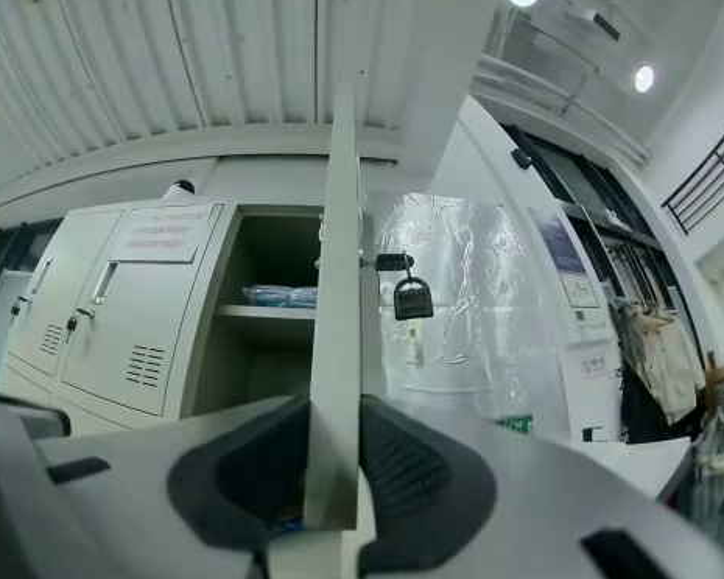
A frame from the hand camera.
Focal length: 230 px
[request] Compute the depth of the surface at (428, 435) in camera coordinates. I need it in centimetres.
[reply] Somewhere near 7.7 cm.
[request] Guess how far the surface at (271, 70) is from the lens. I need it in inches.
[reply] I'd say 36.0 in.
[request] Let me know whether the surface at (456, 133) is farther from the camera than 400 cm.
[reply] Nope
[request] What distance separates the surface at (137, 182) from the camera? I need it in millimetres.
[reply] The camera is 1086 mm from the surface at (137, 182).
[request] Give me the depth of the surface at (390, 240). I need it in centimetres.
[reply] Roughly 52.9 cm from the viewpoint.
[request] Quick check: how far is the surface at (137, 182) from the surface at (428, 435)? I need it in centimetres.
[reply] Around 198.2 cm, point to point.
